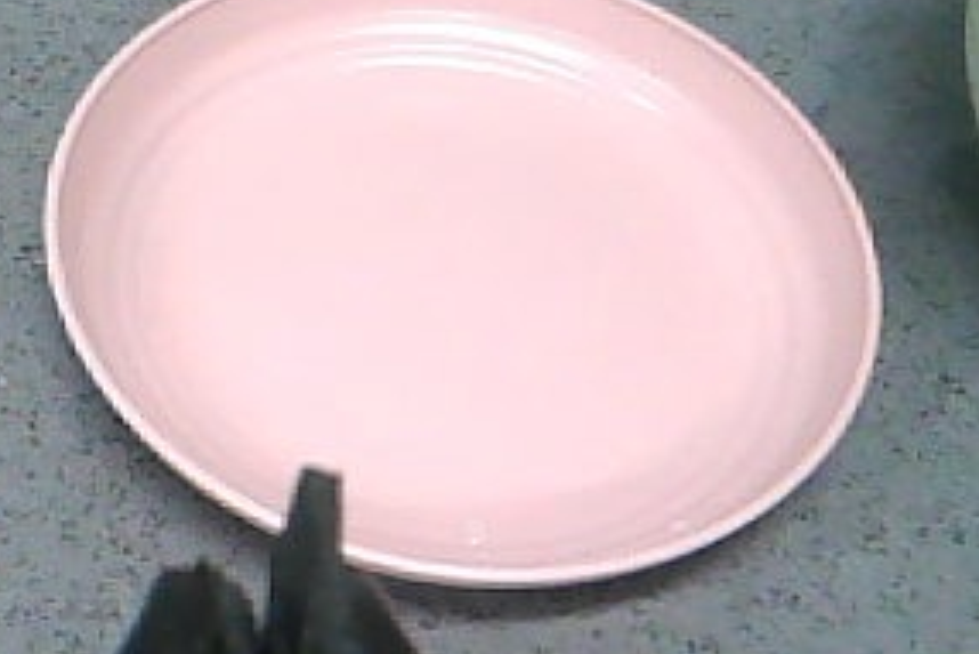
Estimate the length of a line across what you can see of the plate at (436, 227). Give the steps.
True size ≈ 19.3 cm
Edge pixels: (62, 135), (857, 400)
Size in the image = √((857 - 62)² + (400 - 135)²) = 838 px
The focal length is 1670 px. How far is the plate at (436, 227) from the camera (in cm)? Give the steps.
Depth = focal length × true size / size in the image = 1670 × 19.3 / 838 = 38.5 cm
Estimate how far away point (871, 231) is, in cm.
44.1
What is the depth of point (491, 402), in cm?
39.3
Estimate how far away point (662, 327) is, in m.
0.41
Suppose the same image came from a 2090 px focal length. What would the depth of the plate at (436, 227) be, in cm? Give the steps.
Depth = focal length × true size / size in the image = 2090 × 19.3 / 838 = 48.1 cm
